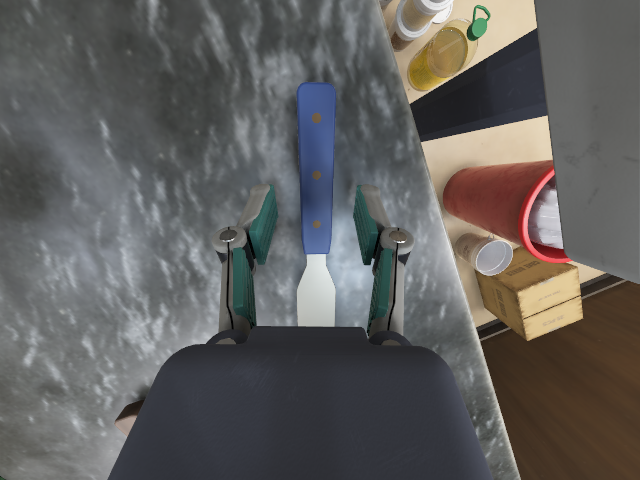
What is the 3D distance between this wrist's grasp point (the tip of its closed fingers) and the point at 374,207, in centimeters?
3.6

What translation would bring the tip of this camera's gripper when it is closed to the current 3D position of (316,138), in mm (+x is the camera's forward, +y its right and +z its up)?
(13, 1, 50)

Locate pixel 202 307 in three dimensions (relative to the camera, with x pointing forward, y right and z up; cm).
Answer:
(20.1, -10.4, -6.0)

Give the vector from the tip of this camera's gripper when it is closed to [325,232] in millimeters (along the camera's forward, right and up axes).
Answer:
(35, 7, -10)

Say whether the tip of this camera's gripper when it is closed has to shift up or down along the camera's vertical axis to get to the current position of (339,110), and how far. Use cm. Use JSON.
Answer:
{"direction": "up", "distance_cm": 7.6}

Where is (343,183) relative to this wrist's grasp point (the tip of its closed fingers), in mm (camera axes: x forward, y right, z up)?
(41, 21, 28)

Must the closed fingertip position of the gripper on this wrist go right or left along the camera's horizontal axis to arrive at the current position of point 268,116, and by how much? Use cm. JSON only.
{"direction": "left", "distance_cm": 3.3}

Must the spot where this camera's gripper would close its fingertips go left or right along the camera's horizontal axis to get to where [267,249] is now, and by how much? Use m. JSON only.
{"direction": "left", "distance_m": 0.026}

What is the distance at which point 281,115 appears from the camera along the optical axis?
0.159 m

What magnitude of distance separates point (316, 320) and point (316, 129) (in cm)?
15.6

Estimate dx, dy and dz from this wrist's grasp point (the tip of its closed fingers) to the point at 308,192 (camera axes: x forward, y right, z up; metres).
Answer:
(0.024, -0.005, 0.017)

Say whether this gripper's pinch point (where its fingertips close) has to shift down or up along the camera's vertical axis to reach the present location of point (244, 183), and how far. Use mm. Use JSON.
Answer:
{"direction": "up", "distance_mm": 27}

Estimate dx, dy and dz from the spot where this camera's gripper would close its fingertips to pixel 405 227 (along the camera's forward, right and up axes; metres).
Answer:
(0.055, 0.075, -0.005)

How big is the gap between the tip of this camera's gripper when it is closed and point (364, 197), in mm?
30

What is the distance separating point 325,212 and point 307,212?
0.013m

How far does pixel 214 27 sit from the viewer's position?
14.1 cm

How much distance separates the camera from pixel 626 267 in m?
0.091

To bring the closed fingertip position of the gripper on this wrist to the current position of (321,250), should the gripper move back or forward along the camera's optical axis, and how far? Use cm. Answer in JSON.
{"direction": "forward", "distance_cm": 3.9}

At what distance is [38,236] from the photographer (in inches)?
6.81
